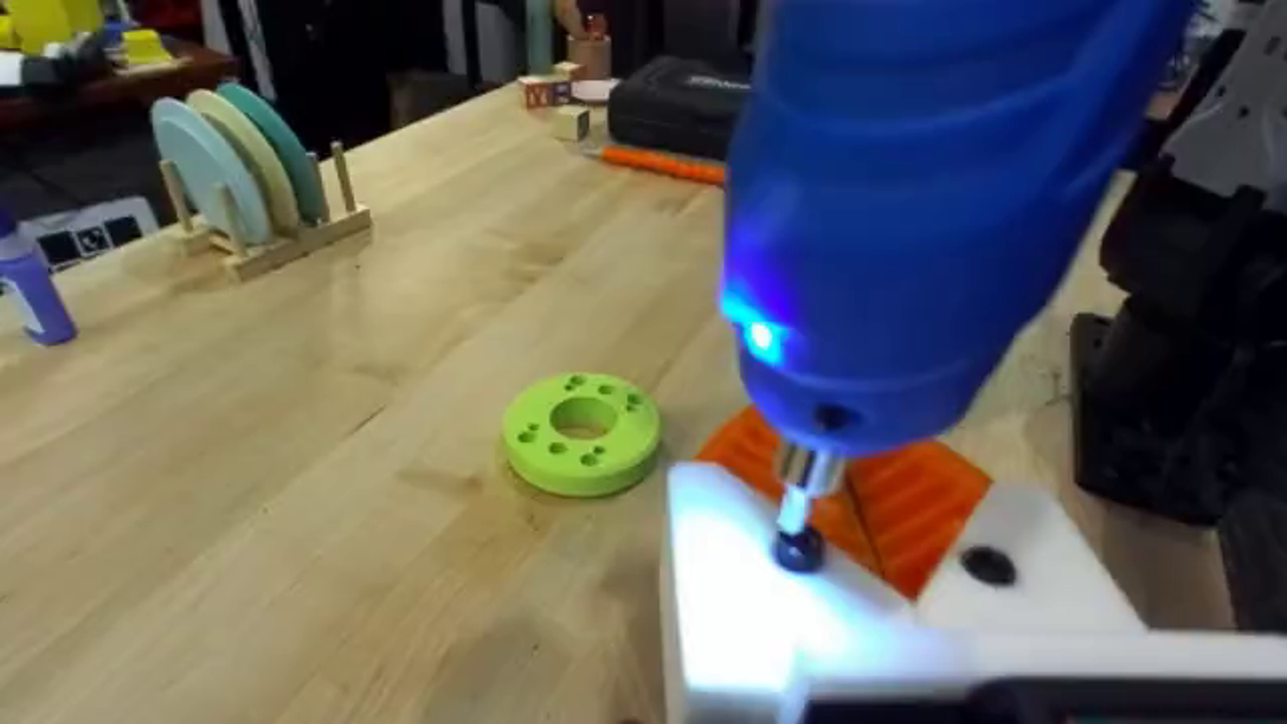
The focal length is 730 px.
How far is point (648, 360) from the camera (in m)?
0.494
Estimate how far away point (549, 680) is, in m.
0.307
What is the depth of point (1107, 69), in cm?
8.7
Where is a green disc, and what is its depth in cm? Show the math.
Position in the image: (584, 421)
Edge pixels: (503, 434), (658, 434)
Apparent size = 658 - 503 = 155 px
True size ≈ 8.5 cm
Distance = focal length * true size / apparent size = 730 * 8.5 / 155 = 40.0 cm
